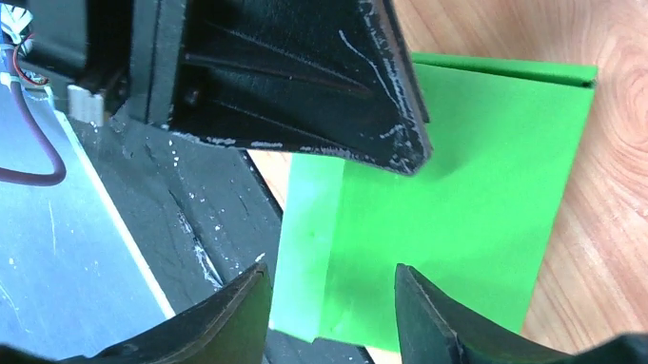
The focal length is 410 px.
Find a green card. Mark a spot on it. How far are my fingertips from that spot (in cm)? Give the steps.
Where the fingertips would meet: at (315, 275), depth ≈ 14.9 cm
Green card: at (458, 220), depth ≈ 15.5 cm
Forward = object depth − fingertip depth = 15.5 − 14.9 = 0.6 cm
Right of the fingertips ≈ 5.4 cm
Down from the fingertips ≈ -2.0 cm
Total distance = √(forward² + right² + down²) = √(0.6² + 5.4² + (-2.0)²) = 5.8 cm
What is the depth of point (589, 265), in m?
0.170
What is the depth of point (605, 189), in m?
0.162
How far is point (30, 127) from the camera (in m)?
0.311
